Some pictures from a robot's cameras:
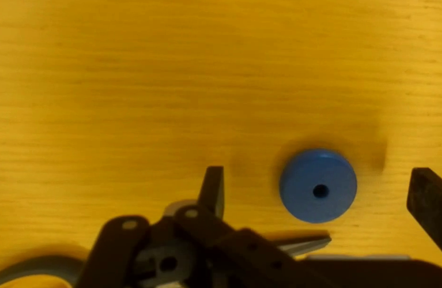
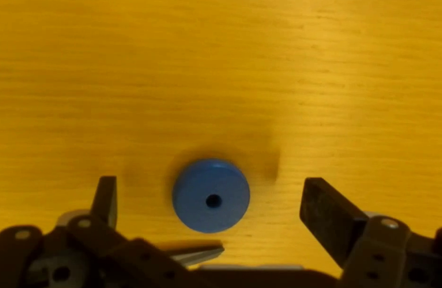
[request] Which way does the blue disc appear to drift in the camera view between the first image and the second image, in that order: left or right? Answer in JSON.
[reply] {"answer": "left"}
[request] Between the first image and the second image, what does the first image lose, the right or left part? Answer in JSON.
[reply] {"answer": "right"}
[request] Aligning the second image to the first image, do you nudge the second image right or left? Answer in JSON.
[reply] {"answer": "right"}
